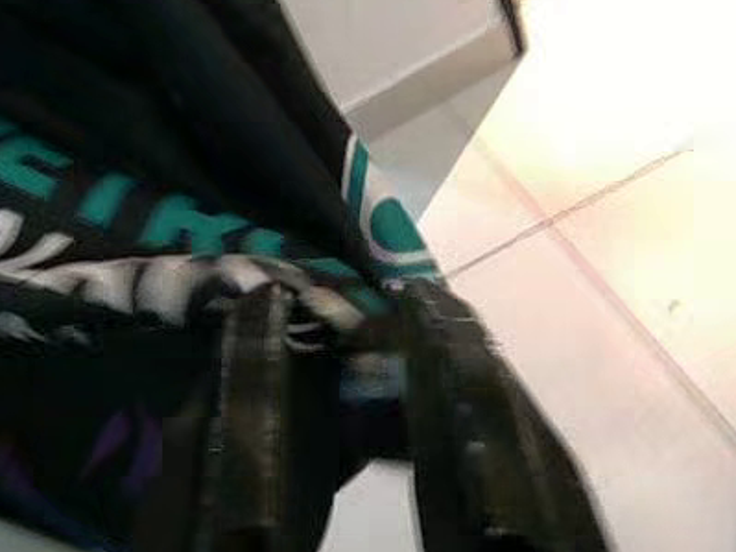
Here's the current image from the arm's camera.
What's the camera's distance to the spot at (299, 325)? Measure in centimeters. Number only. 10.9
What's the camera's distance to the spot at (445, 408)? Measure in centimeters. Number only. 8.3
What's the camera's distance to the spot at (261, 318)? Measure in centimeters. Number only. 9.5
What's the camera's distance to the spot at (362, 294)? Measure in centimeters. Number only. 11.3
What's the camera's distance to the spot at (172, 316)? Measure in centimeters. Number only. 11.2
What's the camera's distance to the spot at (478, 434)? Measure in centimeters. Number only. 7.8
